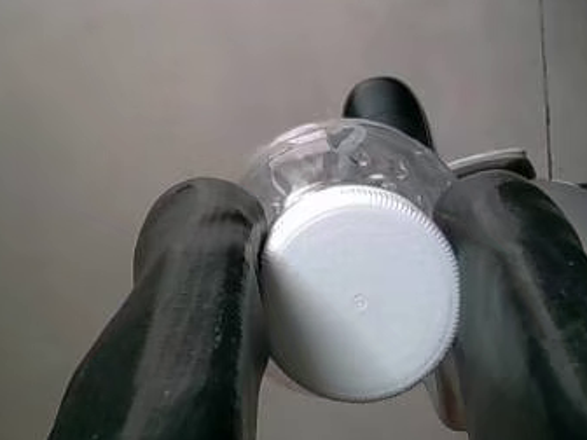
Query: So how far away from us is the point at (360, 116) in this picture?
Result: 59.4 centimetres
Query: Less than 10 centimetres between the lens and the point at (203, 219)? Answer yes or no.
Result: yes
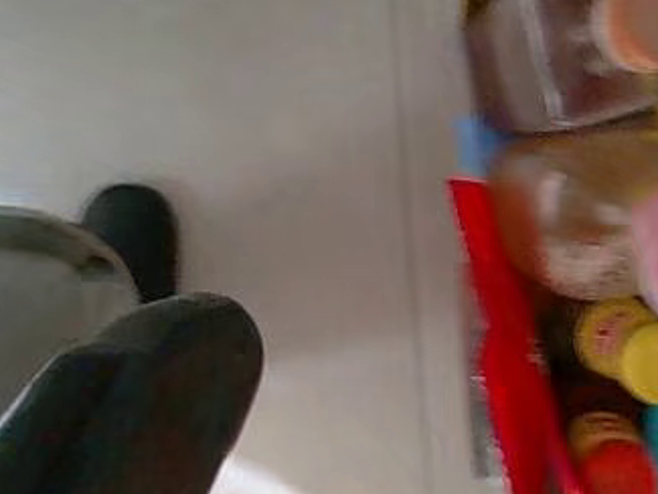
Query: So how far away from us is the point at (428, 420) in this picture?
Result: 66.5 centimetres
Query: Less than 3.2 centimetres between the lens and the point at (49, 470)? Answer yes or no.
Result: no
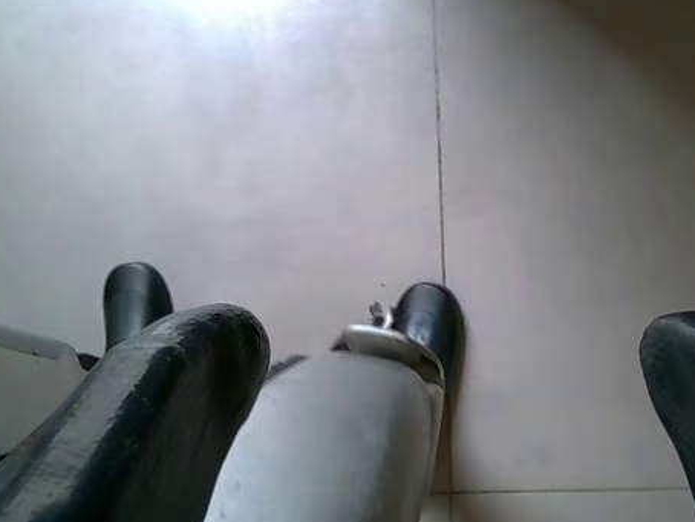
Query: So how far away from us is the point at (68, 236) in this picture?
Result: 69.2 centimetres
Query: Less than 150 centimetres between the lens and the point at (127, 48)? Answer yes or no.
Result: yes
